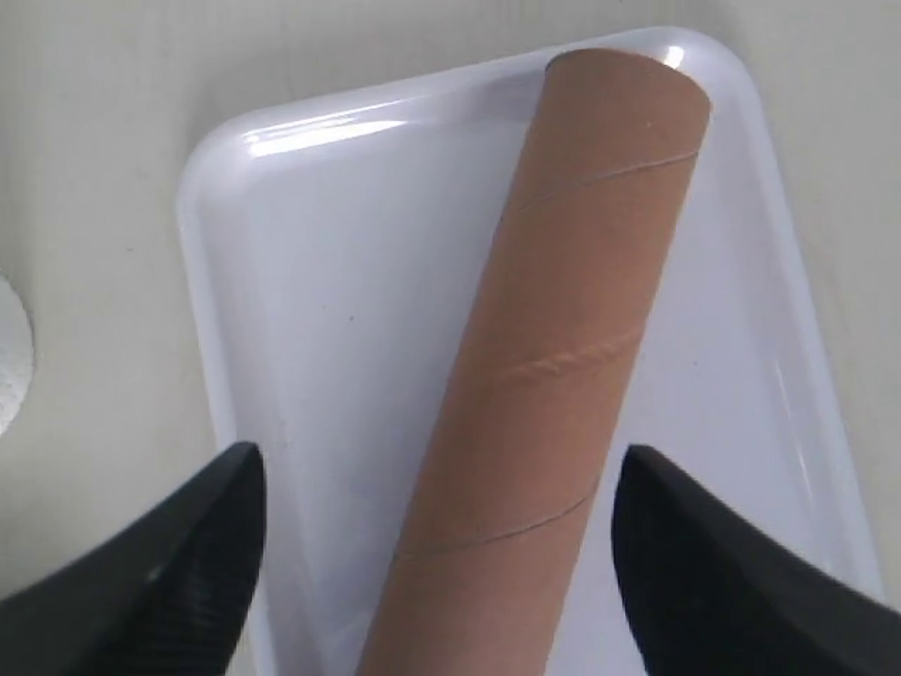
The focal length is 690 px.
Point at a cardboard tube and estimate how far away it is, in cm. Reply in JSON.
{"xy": [473, 595], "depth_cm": 18.0}
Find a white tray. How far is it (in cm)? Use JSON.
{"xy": [339, 214], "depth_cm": 23.8}
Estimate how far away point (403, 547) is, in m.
0.187
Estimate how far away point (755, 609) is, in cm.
7.2
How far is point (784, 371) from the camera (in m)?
0.228
